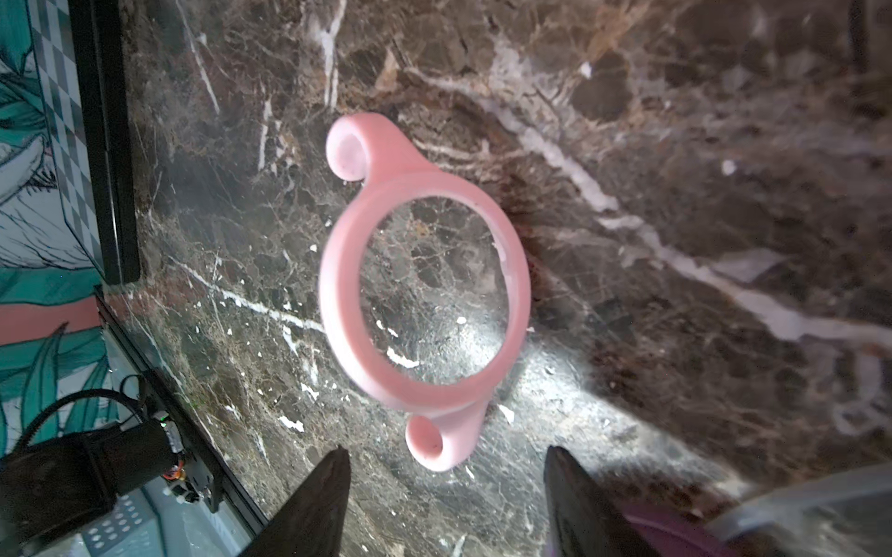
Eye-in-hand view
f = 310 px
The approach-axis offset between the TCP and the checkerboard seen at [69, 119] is 25.9 centimeters.
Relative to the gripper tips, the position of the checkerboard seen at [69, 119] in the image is higher.
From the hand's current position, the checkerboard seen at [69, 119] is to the left.
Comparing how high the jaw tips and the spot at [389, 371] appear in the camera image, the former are lower.
